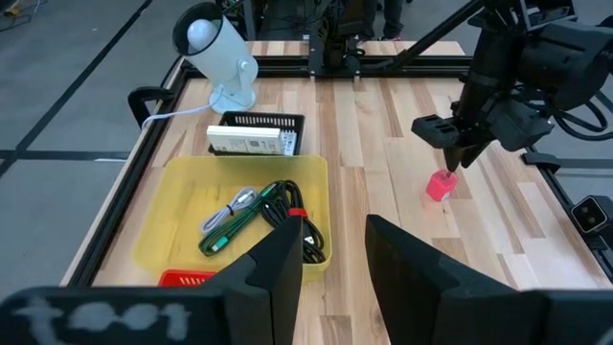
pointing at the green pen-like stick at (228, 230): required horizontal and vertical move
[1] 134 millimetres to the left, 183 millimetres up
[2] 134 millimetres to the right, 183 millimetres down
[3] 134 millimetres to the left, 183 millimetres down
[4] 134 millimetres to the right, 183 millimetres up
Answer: [3] 134 millimetres to the left, 183 millimetres down
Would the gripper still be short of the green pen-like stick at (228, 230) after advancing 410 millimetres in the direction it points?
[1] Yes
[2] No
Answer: [2] No
